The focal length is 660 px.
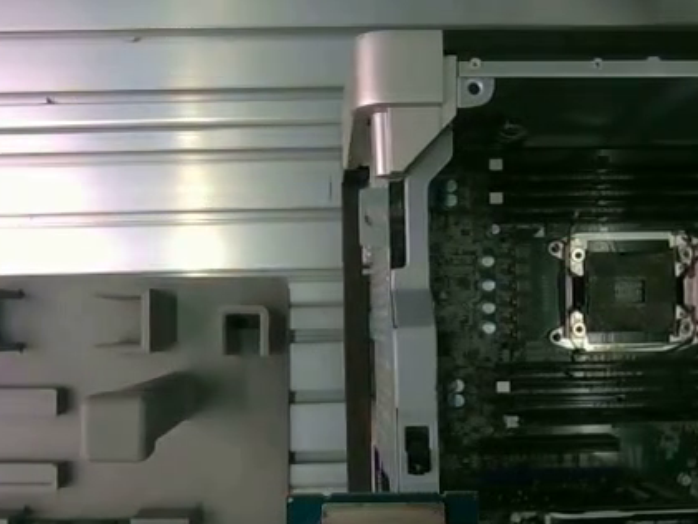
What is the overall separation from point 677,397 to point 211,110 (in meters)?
0.352

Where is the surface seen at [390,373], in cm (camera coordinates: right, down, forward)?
(1.8, 4.9, 28.3)

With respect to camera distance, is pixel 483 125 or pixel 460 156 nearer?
pixel 483 125

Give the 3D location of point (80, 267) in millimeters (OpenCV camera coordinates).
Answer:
(-174, 4, 425)

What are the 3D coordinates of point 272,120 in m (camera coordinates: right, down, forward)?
(-0.050, -0.092, 0.438)

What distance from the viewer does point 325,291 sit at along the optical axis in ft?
1.410

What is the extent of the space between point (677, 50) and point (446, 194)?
16.2 cm

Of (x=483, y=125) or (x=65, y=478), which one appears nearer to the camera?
(x=483, y=125)

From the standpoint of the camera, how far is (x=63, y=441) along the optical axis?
40.9 cm

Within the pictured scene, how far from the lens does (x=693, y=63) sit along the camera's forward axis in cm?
27.5

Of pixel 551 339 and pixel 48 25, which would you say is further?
pixel 48 25

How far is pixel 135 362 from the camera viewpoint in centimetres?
41.5

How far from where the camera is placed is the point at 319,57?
0.442 metres

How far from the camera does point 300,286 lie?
0.430 metres

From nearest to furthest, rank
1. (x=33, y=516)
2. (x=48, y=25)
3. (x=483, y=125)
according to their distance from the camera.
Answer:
(x=483, y=125)
(x=33, y=516)
(x=48, y=25)

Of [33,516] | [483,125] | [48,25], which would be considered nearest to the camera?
[483,125]

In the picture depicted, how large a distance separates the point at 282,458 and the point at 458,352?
132 millimetres

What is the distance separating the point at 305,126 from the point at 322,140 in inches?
0.55

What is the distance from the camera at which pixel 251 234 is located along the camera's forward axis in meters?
0.431

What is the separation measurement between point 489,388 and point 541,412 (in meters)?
0.036

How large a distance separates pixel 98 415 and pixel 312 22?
0.951 feet

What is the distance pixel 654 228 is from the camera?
41.8cm

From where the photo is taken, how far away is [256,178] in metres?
0.434
